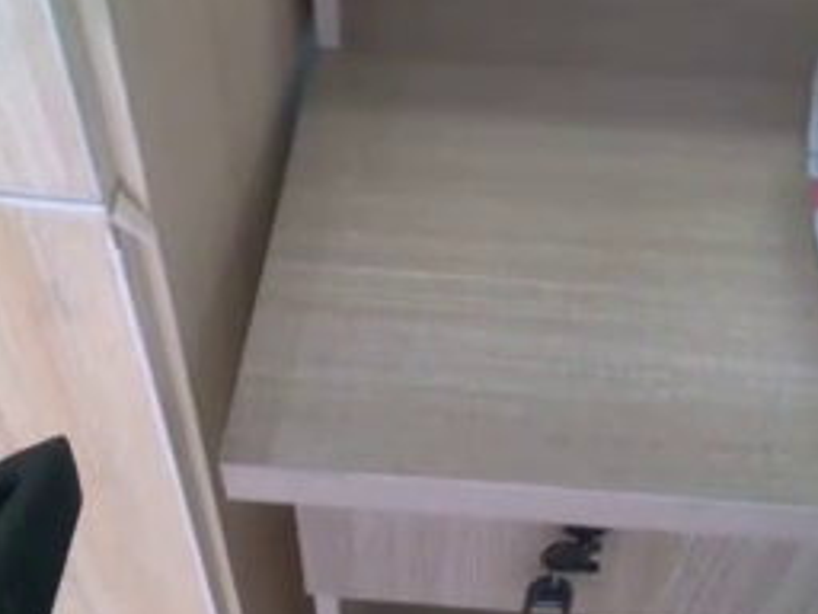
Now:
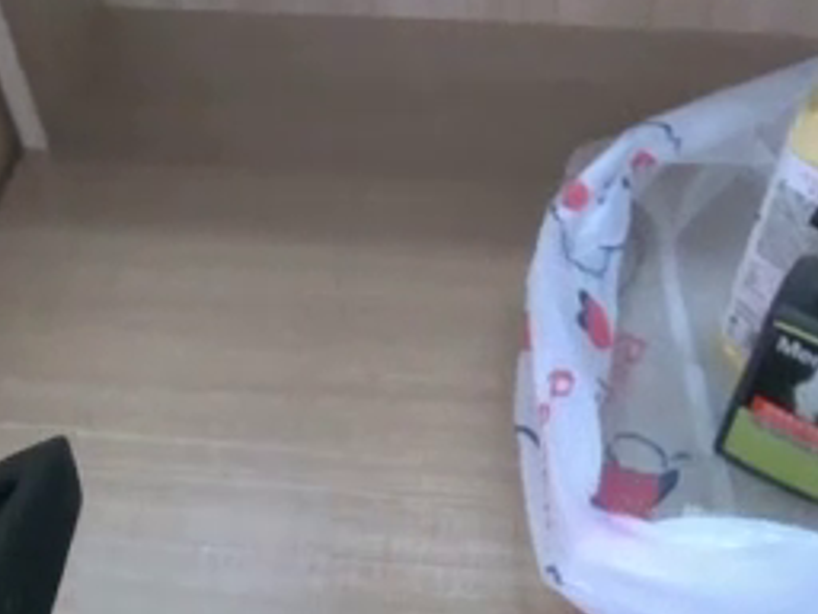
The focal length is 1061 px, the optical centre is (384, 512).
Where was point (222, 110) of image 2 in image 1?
[489, 17]
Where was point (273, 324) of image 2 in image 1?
[577, 191]
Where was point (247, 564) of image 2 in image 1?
[599, 379]
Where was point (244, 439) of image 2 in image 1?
[573, 282]
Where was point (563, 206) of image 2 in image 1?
out of view
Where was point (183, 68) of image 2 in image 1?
out of view
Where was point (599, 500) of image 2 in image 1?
out of view
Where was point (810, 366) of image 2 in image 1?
out of view
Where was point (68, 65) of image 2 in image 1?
out of view
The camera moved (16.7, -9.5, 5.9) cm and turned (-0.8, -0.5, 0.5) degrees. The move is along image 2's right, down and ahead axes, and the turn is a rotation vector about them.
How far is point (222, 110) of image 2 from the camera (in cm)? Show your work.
In image 1: (489, 17)
Lens distortion: small
Corrected for the turn = (489, 17) rotated by (0.8, 0.5, -0.5) degrees = (495, -3)
Disparity in x = 495 − 222 = 273 px
Pixels from centre = 495 − 384 = 111 px
Depth = (focal length × move right − pixels from centre × move ahead) ÷ disparity = (1061 × 16.7 − 111 × 5.9) ÷ 273 = (17718.7 − 654.9) ÷ 273 = 17063.8 ÷ 273 = 62.5 cm
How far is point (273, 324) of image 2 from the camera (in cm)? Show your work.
In image 1: (577, 191)
Lens distortion: small
Corrected for the turn = (577, 191) rotated by (0.8, 0.5, -0.5) degrees = (585, 172)
Disparity in x = 585 − 273 = 312 px
Pixels from centre = 585 − 384 = 201 px
Depth = (focal length × move right − pixels from centre × move ahead) ÷ disparity = (1061 × 16.7 − 201 × 5.9) ÷ 312 = (17718.7 − 1185.9) ÷ 312 = 16532.8 ÷ 312 = 53.0 cm
